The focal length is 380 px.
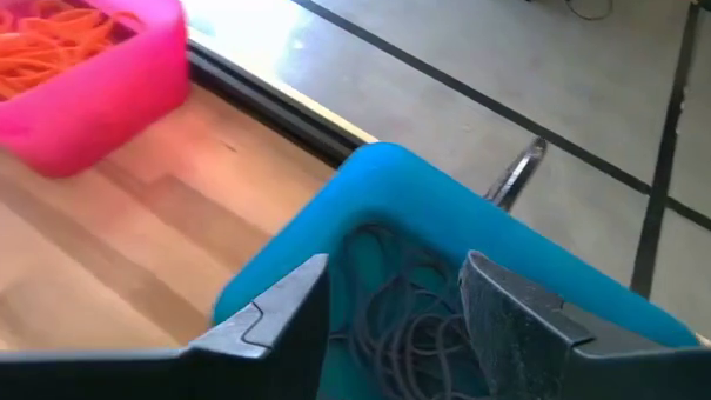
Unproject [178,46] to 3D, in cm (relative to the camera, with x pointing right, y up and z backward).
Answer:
(-11.0, 9.5, -23.9)

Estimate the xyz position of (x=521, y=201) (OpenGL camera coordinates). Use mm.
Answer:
(620, -7, -1410)

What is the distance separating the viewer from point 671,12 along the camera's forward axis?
249.7 cm

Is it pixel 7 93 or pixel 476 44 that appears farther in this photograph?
pixel 476 44

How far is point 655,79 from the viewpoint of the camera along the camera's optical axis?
2023mm

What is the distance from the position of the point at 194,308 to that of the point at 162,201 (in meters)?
0.072

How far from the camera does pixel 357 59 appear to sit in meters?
1.709

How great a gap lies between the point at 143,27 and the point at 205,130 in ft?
0.274

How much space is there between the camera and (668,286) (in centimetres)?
130.6

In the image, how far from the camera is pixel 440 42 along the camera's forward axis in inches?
73.95

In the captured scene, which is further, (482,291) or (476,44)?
(476,44)

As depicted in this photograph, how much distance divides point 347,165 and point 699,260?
1.789m

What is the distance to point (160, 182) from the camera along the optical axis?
0.241 metres

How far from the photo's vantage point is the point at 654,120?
1817 mm

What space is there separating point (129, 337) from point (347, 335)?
0.359 feet

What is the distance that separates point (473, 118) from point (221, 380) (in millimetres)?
1696

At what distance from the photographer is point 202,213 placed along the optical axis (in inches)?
9.22

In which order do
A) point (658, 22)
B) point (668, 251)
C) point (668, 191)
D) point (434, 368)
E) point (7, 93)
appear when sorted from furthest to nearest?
point (658, 22) → point (668, 191) → point (668, 251) → point (7, 93) → point (434, 368)

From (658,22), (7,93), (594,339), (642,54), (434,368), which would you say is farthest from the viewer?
(658,22)

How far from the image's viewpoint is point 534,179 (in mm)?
1476

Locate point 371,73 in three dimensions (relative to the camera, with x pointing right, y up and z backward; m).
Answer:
(0.073, 0.552, -1.674)

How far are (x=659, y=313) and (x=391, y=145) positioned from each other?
148 millimetres

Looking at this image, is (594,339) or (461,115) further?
(461,115)
